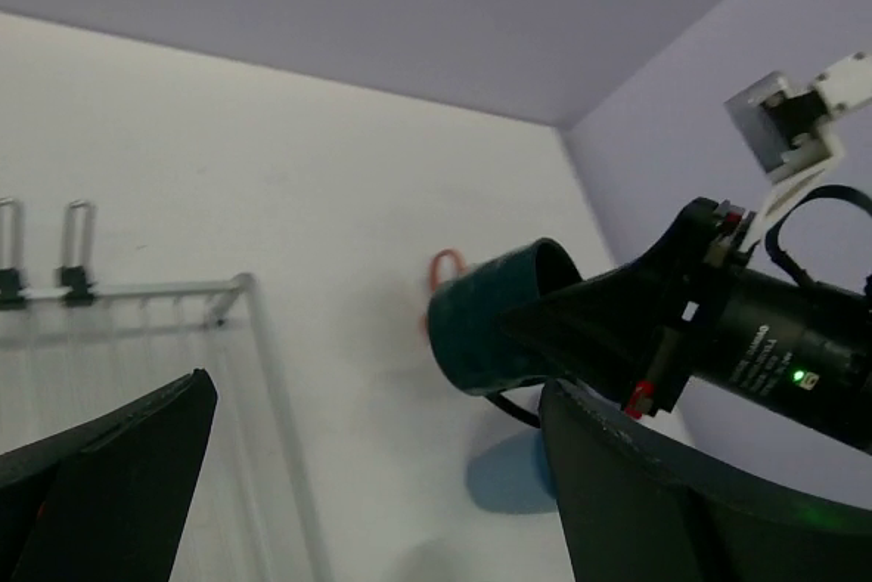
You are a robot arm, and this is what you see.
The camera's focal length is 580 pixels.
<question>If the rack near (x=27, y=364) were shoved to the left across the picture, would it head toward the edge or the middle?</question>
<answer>The edge.</answer>
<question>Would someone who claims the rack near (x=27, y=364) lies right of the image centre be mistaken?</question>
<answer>Yes.</answer>
